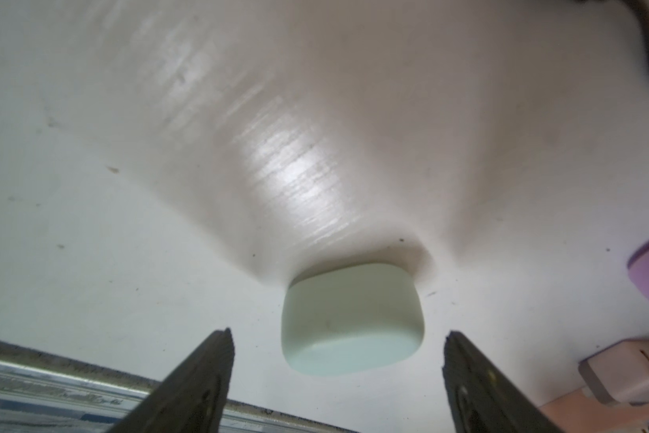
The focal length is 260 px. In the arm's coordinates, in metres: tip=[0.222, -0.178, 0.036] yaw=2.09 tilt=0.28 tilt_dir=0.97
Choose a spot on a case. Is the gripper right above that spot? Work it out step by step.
Case: pixel (352, 319)
Going straight down, the gripper lands at: (338, 344)
Error right in the picture ~ 0.005 m
Error up in the picture ~ 0.007 m
Picture right, in the arm's axes = (cos(yaw), sin(yaw)) = (cos(2.09), sin(2.09)) = (-0.496, 0.868)
Picture up, in the arm's axes = (-sin(yaw), cos(yaw)) = (-0.868, -0.496)
Move = error right * picture right + error up * picture up = 0.005 * (-0.496, 0.868) + 0.007 * (-0.868, -0.496) = (-0.009, 0.001) m
Goal = tip + move = (0.222, -0.178) + (-0.009, 0.001) = (0.213, -0.177) m
Distance to move = sqrt((-0.009)**2 + 0.001**2) = 0.009 m
Lined up (within 0.02 m)? 0.009 < 0.02, so yes
